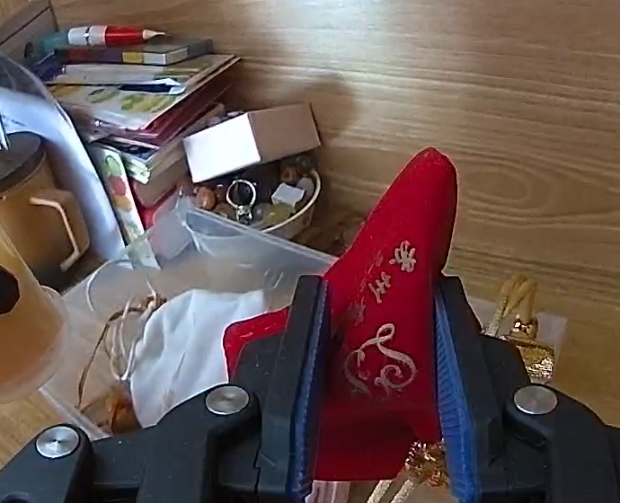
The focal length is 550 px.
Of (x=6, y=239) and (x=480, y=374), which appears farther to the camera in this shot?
(x=6, y=239)

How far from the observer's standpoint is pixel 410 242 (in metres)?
0.11

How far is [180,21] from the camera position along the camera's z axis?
0.43 meters

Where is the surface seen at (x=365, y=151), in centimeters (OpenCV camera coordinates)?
(4.1, -7.4, 40.8)

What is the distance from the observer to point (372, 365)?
4.33 inches

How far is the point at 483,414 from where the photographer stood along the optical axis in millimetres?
75

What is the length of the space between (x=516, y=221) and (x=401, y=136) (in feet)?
0.34

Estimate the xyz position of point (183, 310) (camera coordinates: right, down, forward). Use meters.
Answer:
(-0.072, 0.035, 0.313)

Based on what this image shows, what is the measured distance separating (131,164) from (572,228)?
31.7 cm

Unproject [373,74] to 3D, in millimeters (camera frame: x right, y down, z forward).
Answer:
(43, -121, 365)

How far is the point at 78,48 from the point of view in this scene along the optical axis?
43.3cm

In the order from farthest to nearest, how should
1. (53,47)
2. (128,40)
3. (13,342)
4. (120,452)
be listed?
(53,47) > (128,40) > (13,342) > (120,452)

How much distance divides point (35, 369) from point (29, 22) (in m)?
0.40

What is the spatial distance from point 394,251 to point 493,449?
0.167 feet

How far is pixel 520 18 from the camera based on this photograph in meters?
0.29

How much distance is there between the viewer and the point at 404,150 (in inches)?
15.27

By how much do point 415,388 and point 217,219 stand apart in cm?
26.6

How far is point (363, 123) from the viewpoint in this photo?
0.39 m

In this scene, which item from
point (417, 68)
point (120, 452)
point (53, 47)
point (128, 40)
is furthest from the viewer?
point (53, 47)

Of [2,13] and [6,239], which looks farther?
[2,13]

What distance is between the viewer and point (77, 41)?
1.382 ft

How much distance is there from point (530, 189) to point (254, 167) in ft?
0.64

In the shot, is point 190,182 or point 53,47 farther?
point 53,47
